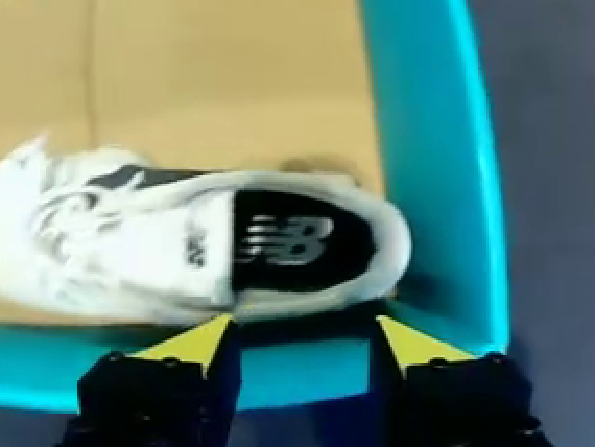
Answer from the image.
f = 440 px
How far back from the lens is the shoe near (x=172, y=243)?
20.0 cm
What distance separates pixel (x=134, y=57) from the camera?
29.2 cm
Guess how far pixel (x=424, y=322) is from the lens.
24.0 cm
